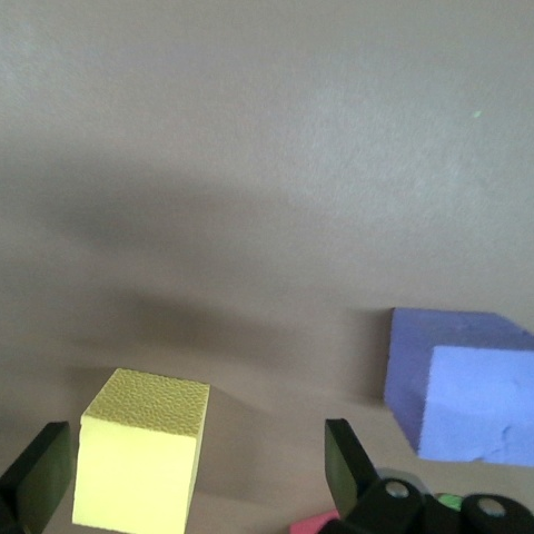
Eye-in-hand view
<question>If the yellow block near <141, 462> were nudged slightly leftward in the image, would it get farther sideways from the purple block near <470, 384>?</question>
<answer>yes</answer>
<question>Which side of the yellow block near <141, 462>, left or right from the camera's view, can a gripper come in from sideways with no risk of bumping the purple block near <470, 384>?</question>
<answer>left</answer>
